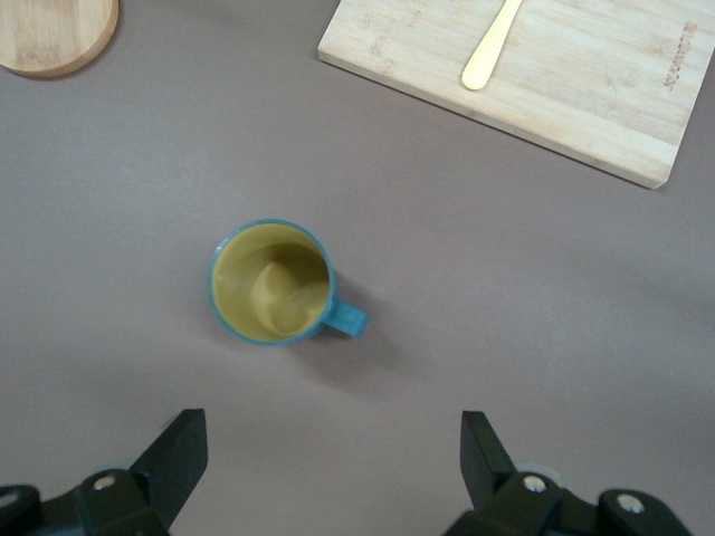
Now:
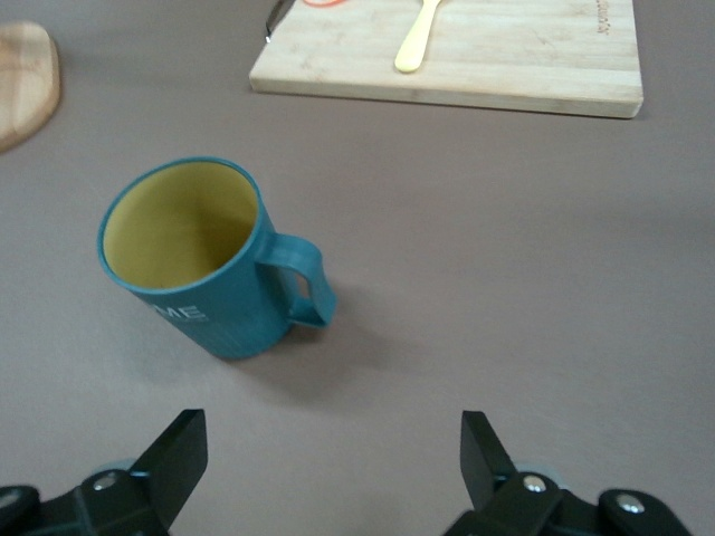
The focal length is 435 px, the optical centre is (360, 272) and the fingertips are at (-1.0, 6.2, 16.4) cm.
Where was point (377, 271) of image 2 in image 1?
[404, 288]
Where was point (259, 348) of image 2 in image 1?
[300, 339]
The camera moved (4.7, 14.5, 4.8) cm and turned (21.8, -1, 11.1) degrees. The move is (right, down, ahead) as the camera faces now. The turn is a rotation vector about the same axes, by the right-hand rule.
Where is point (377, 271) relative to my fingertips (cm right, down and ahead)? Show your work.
Same point in image 1: (404, 288)
Lens distortion: small
Corrected for the turn = (404, 288) rotated by (-21.8, 1, -11.1) degrees = (436, 453)
Parallax in y = 453 - 271 = 182 px
Pixels from centre = 453 - 272 = 181 px
Depth = (focal length * move down - pixels from centre * move ahead) / parallax = (435 * 14.5 - 181 * 4.8) / 182 = (6307.5 - 868.8) / 182 = 5438.7 / 182 = 29.9 cm
Right of the camera = (x - centre x) * depth / focal length = (377 - 360) * 29.9 / 435 = 1.2 cm
Down from the camera = (y - centre y) * depth / focal length = (271 - 272) * 29.9 / 435 = -0.1 cm
Offset = (right, down, depth) - fingertips = (1.2, -0.1, 29.9) - (-1.0, 6.2, 16.4) = (2.2, -6.3, 13.5) cm
Is that point where the fingertips would close? no
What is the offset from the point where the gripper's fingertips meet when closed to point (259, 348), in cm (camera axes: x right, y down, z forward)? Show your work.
Same point in image 1: (300, 339)
Lens distortion: small
Corrected for the turn = (300, 339) rotated by (-21.8, 1, -11.1) degrees = (333, 539)
Parallax in y = 539 - 348 = 191 px
Pixels from centre = 539 - 272 = 267 px
Depth = (focal length * move down - pixels from centre * move ahead) / parallax = (435 * 14.5 - 267 * 4.8) / 191 = (6307.5 - 1281.6) / 191 = 5025.9 / 191 = 26.3 cm
Right of the camera = (x - centre x) * depth / focal length = (259 - 360) * 26.3 / 435 = -6.1 cm
Down from the camera = (y - centre y) * depth / focal length = (348 - 272) * 26.3 / 435 = 4.6 cm
Offset = (right, down, depth) - fingertips = (-6.1, 4.6, 26.3) - (-1.0, 6.2, 16.4) = (-5.1, -1.6, 9.9) cm
Is that point where the fingertips would close? no
